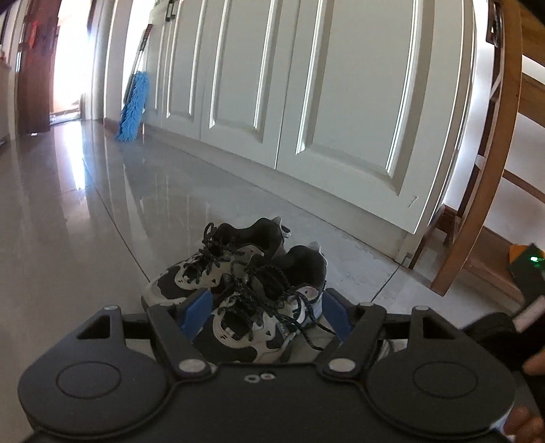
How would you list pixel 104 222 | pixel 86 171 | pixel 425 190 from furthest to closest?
pixel 86 171
pixel 104 222
pixel 425 190

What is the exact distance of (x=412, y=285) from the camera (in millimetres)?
469

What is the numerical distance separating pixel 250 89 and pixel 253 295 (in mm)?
559

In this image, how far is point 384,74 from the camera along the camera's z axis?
384 mm

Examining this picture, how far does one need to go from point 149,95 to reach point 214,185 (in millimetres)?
801

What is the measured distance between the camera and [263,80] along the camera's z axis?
22.44 inches

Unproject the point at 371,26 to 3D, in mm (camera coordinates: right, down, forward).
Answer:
(195, -407, 350)

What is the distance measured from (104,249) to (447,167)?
70.5cm

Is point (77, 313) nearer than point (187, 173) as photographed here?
Yes

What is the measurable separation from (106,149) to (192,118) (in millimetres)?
611

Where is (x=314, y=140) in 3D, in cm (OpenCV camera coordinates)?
(9.6, -21.2, 55.4)

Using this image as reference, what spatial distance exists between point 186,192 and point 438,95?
2.203 ft

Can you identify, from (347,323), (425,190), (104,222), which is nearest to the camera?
(347,323)

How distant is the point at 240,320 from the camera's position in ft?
0.914

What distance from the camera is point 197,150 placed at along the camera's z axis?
3.080 ft

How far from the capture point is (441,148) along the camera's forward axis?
371mm

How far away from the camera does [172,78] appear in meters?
0.862

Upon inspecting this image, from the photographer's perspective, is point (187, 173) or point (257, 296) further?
point (187, 173)

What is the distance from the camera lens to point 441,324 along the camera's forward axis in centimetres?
7.5

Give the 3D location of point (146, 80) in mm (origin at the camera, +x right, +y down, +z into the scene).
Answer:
(-671, -808, 1056)

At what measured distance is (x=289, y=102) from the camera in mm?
547

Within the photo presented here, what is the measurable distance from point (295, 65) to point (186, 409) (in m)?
0.622

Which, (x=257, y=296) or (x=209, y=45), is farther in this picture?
(x=209, y=45)
